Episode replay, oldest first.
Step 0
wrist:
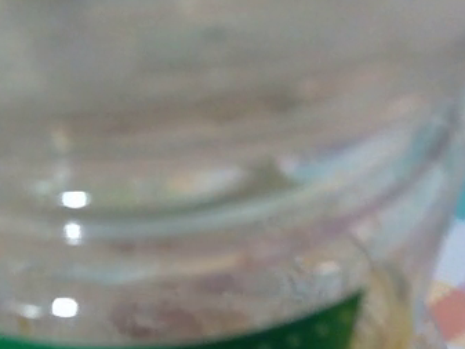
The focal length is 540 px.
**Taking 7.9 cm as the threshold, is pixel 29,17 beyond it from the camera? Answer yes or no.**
yes

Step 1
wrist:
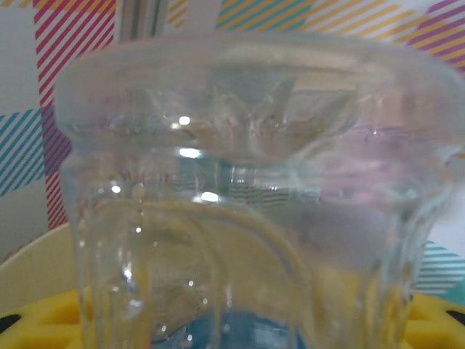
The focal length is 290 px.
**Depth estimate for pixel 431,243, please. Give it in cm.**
29.6 cm

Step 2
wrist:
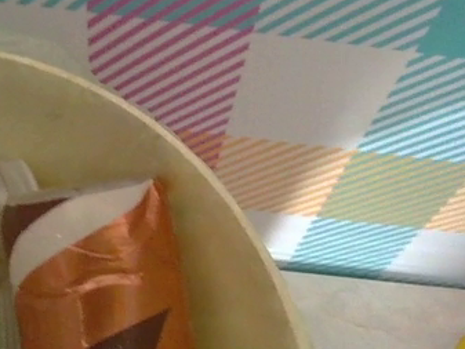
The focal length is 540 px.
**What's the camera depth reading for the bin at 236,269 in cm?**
17.0 cm

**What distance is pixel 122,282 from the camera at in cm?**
17.3 cm

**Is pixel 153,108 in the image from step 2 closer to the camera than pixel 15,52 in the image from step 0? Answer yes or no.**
no

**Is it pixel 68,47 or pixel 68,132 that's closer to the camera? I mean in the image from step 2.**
pixel 68,132

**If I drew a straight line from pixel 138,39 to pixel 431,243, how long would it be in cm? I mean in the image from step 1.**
38.2 cm

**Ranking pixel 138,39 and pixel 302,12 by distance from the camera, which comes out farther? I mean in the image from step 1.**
pixel 138,39

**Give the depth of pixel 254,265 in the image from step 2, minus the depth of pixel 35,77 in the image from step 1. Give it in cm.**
-9.2 cm

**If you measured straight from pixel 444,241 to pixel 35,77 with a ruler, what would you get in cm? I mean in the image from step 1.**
42.5 cm

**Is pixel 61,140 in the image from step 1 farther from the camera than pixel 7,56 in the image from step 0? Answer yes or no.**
yes

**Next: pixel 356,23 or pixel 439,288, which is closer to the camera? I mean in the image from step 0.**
pixel 356,23

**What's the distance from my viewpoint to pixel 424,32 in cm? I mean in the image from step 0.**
30.5 cm

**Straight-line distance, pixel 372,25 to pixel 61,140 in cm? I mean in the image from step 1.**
33.1 cm

